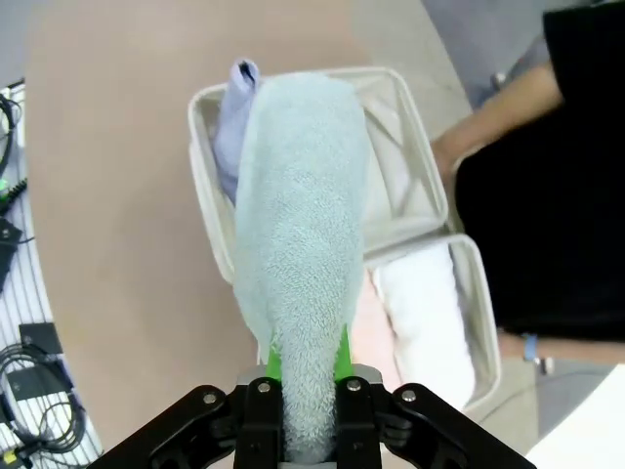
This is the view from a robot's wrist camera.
(1) Any idea how far the surface at (489, 454) is from the surface at (445, 82)? Round it.
Solution: 1.92 m
(2) Looking at this photo, what's the depth of the surface at (60, 267)? Round it.
Solution: 0.41 m
(3) distance camera the surface at (400, 273)
Round it.
Solution: 0.39 m
(4) From where the camera sits, does the surface at (489, 454) lie nearer than the surface at (321, 21)?
Solution: Yep
(5) which of the surface at (445, 82) and the surface at (116, 349) does the camera see from farther away
Solution: The surface at (445, 82)
(6) please estimate depth for the surface at (165, 300)
Round it.
Solution: 0.45 m
